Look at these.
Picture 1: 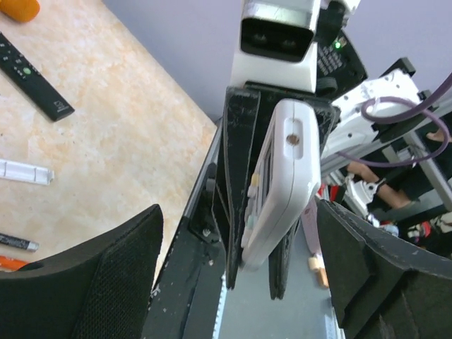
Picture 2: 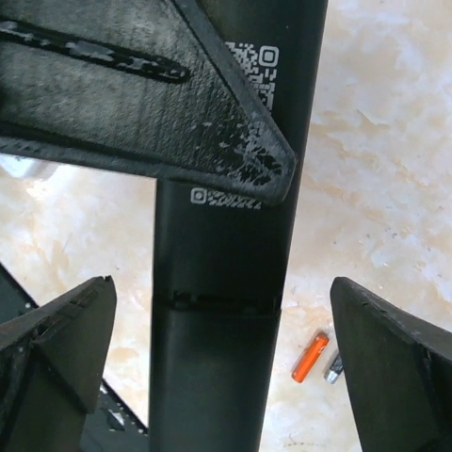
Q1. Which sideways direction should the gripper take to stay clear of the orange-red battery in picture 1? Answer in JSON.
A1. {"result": "right"}

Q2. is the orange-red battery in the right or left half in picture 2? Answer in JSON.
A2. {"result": "right"}

